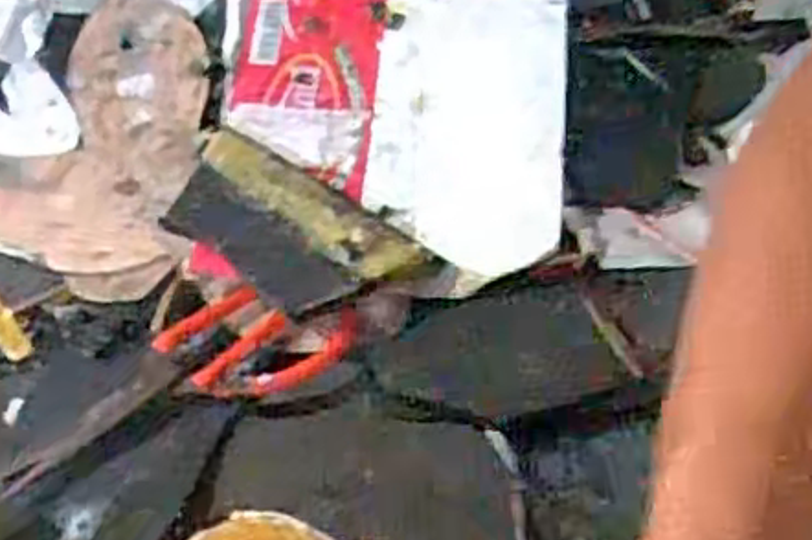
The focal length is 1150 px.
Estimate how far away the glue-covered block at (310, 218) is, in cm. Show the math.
Edges: (211, 131), (425, 269)
Actual size ≈ 14.2 cm
Apparent size = √((425 - 211)² + (269 - 131)²) = 255 px
Distance = focal length · actual size / apparent size = 1150 · 14.2 / 255 = 64.0 cm
